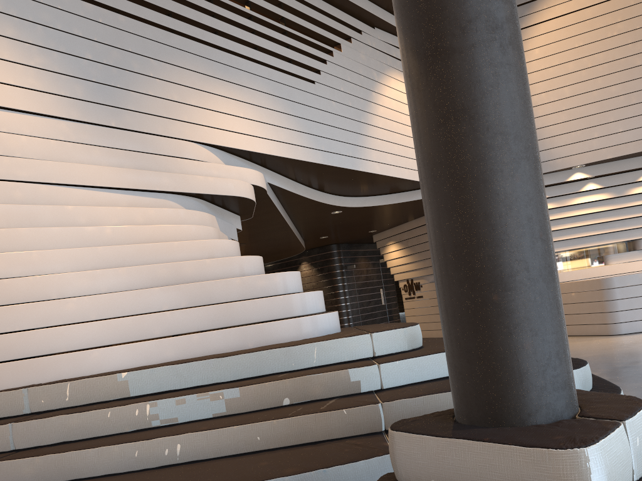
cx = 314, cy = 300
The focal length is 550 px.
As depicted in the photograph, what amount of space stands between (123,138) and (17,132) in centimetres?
89

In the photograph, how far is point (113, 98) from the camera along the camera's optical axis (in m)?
4.69

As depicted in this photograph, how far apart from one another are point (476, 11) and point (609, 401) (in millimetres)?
1240

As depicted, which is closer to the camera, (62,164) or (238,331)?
(238,331)

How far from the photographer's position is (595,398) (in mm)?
1781

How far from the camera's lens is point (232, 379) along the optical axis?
3547 mm

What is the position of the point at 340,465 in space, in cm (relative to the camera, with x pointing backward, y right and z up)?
(-267, 12, -80)

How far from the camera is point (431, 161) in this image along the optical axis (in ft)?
5.57

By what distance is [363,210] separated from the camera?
9900mm

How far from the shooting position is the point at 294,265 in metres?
15.6

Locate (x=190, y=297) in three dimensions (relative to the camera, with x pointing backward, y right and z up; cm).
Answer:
(-398, -89, 2)

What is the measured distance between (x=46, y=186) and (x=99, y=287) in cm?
95

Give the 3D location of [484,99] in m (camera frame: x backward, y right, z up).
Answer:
(-1.60, 0.49, 0.58)

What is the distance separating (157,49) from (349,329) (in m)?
3.17

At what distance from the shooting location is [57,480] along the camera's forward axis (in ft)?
10.0

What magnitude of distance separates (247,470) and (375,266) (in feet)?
38.9

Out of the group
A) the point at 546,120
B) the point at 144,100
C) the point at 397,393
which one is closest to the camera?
the point at 397,393

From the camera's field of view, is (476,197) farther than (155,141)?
No

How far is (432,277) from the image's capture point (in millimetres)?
12498

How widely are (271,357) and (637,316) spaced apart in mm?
7119

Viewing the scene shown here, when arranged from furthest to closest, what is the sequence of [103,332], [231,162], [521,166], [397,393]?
[231,162] > [103,332] > [397,393] > [521,166]

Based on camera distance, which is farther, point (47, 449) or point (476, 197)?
point (47, 449)

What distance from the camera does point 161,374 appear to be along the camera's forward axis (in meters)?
3.48
